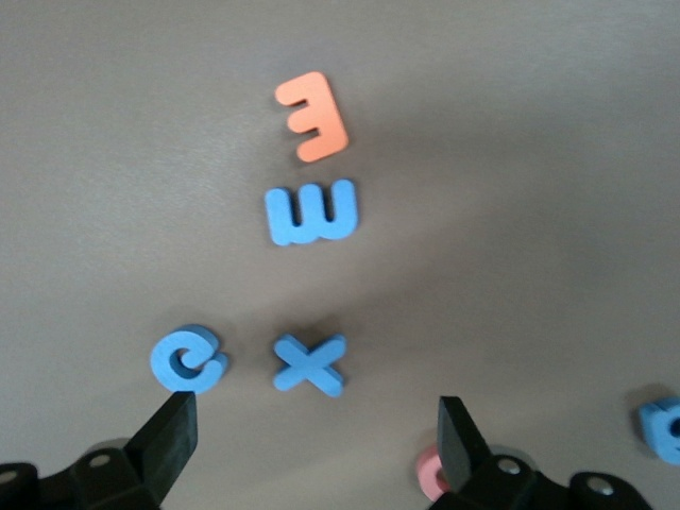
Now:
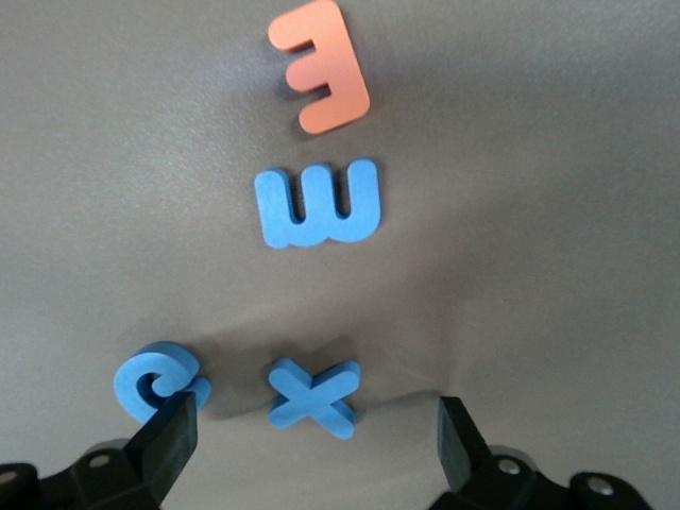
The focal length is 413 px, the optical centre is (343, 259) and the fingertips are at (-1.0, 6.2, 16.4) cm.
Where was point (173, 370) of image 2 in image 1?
[199, 345]
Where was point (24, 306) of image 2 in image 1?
[79, 299]
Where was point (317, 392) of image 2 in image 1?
[312, 358]
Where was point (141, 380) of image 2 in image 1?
[173, 355]
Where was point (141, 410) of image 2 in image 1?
[171, 380]
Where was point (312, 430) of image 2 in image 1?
[309, 390]
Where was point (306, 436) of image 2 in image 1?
[304, 396]
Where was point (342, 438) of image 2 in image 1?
[333, 396]
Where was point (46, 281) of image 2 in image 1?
[97, 278]
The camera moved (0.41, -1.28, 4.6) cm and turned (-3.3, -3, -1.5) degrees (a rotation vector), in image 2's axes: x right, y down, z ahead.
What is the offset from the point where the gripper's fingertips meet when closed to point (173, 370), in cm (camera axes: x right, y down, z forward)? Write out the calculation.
Match in image 1: (199, 345)
Lens distortion: small
Corrected for the turn = (199, 345) rotated by (3.3, 3, 1.5) degrees = (222, 316)
Parallax in y = 316 − 370 = -54 px
Pixels from centre = 316 − 259 = 57 px
Depth = (focal length × move down − pixels from centre × move ahead) / parallax = (413 × (-1.28) − 57 × 4.6) / (-54) = (-528.64 − 262.2) / (-54) = -790.84 / (-54) = 14.6 cm
Right of the camera = (x − centre x) × depth / focal length = (173 − 343) × 14.6 / 413 = -6.0 cm
Down from the camera = (y − centre y) × depth / focal length = (370 − 259) × 14.6 / 413 = 3.9 cm
Offset = (right, down, depth) − fingertips = (-6.0, 3.9, 14.6) − (-1.0, 6.2, 16.4) = (-5.0, -2.3, -1.8) cm
Between the fingers? no
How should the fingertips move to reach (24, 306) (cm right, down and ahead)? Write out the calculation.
Match in image 1: (79, 299)
Lens distortion: small
Corrected for the turn = (79, 299) rotated by (3.3, 3, 1.5) degrees = (109, 268)
Parallax in x = 109 − 24 = 85 px
Pixels from centre = 109 − 343 = -234 px
Depth = (focal length × move right − pixels from centre × move ahead) / parallax = (413 × 0.41 − (-234) × 4.6) / 85 = (169.33 − (-1076.4)) / 85 = 1245.73 / 85 = 14.7 cm
Right of the camera = (x − centre x) × depth / focal length = (24 − 343) × 14.7 / 413 = -11.4 cm
Down from the camera = (y − centre y) × depth / focal length = (306 − 259) × 14.7 / 413 = 1.7 cm
Offset = (right, down, depth) − fingertips = (-11.4, 1.7, 14.7) − (-1.0, 6.2, 16.4) = (-10.4, -4.5, -1.7) cm
Between the fingers? no
